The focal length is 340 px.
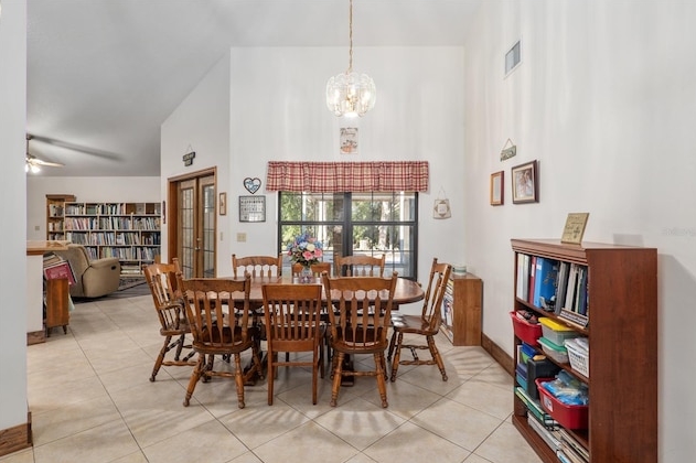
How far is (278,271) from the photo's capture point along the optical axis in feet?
11.2

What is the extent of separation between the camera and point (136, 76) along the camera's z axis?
182 inches

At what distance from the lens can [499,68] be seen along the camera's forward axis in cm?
313

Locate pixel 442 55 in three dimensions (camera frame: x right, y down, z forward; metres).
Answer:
(1.15, -2.13, 4.12)

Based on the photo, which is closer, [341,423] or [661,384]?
[661,384]

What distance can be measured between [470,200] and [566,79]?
1893mm

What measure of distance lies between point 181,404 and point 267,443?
0.79m

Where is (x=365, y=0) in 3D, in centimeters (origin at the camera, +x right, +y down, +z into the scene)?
(18, -234, 345)

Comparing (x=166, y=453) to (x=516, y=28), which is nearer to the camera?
(x=166, y=453)

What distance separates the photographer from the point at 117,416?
214cm

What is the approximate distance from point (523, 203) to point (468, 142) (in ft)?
5.09

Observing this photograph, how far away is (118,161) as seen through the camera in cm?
706

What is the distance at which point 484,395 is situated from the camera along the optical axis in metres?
2.43

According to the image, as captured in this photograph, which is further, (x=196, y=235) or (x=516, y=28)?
(x=196, y=235)

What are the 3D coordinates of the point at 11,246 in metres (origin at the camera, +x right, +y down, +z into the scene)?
(-1.73, 0.08, 1.75)

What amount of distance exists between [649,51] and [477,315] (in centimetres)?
252

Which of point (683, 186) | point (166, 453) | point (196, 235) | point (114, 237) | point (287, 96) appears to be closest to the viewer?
point (683, 186)

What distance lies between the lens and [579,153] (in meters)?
2.02

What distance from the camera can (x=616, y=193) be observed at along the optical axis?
1723 millimetres

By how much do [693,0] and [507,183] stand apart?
1717 millimetres

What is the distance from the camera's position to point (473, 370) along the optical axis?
2832 mm

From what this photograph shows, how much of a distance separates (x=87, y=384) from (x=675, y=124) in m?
3.86

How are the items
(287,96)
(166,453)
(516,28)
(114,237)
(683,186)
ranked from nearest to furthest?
1. (683,186)
2. (166,453)
3. (516,28)
4. (287,96)
5. (114,237)
